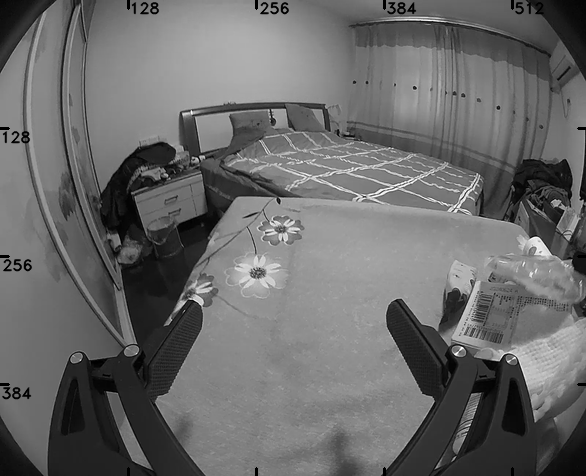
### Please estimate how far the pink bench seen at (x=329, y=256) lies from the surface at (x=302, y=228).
67 mm.

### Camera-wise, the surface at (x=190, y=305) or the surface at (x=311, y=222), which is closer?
The surface at (x=190, y=305).

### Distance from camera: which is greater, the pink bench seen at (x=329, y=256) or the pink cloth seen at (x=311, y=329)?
The pink bench.

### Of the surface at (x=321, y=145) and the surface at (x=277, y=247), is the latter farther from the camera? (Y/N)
N.

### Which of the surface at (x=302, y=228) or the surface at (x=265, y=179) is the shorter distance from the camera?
The surface at (x=302, y=228).

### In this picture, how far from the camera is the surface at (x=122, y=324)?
888 mm.

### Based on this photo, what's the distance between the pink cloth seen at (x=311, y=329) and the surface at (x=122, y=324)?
1202 mm.

